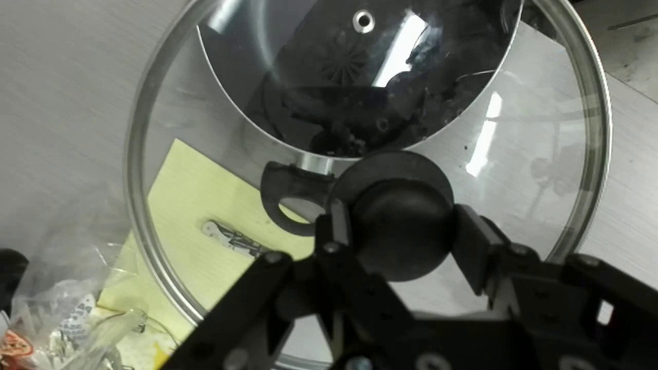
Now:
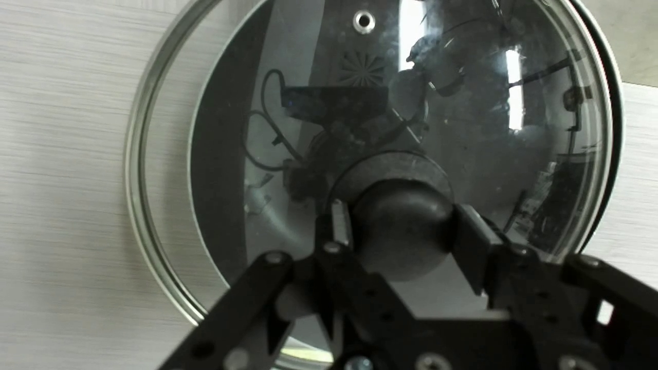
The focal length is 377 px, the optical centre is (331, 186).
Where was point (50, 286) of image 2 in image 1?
[80, 37]
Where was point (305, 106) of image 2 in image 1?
moved
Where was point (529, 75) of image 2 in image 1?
out of view
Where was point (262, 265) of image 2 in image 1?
on the gripper
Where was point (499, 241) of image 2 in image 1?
on the gripper
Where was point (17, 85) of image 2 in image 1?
out of view
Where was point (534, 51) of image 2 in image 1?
out of view
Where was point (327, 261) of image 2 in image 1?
on the gripper
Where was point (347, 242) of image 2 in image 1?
on the gripper
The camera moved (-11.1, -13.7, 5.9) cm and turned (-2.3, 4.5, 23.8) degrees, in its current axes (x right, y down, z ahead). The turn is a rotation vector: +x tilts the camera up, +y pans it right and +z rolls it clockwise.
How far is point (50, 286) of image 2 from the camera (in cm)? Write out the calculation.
Same point in image 1: (80, 37)
Lens distortion: small
Without the rotation = (80, 37) rotated by (2.3, -4.5, -23.8) degrees = (-14, 139)
Disparity in y = 139 - 286 = -147 px
Pixels from centre = 139 - 186 = -47 px
Depth = (focal length * move down - pixels from centre * move ahead) / disparity = (377 * (-13.7) - (-47) * 5.9) / (-147) = (-5164.9 - (-277.3)) / (-147) = -4887.6 / (-147) = 33.2 cm
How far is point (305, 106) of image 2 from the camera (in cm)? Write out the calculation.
Same point in image 1: it moved, so can't triangulate
Depth by eye ≈ 18.2 cm
